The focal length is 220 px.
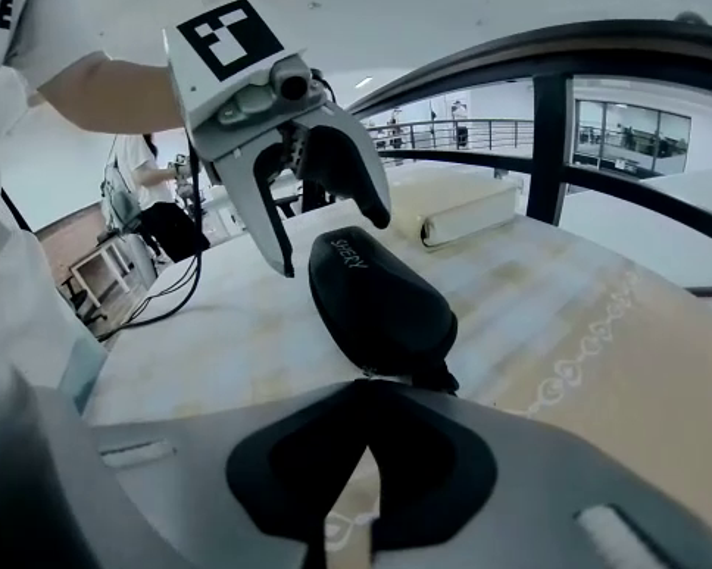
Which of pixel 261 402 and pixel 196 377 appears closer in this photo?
pixel 261 402

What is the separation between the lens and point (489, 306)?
152 mm

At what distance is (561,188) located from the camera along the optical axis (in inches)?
10.55

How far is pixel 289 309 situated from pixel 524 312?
200 mm

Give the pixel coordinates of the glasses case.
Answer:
(378, 302)

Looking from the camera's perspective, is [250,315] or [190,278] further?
[190,278]

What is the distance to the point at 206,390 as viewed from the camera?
14.8 centimetres

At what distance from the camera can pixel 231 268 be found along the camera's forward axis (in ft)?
1.05

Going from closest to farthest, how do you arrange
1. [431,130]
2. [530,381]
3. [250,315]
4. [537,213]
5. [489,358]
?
[530,381], [489,358], [250,315], [537,213], [431,130]

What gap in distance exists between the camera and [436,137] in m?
4.22

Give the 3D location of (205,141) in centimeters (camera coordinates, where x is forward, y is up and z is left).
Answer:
(11.3, 9.0, 9.9)

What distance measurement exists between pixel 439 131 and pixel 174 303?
18.612 ft

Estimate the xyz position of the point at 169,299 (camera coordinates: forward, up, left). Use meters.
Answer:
(0.287, -0.025, 0.283)

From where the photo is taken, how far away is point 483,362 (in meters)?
0.12

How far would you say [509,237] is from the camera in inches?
8.57

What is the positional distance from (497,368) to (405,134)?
5.02 meters

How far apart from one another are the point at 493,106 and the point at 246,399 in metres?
6.39

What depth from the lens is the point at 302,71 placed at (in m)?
0.10
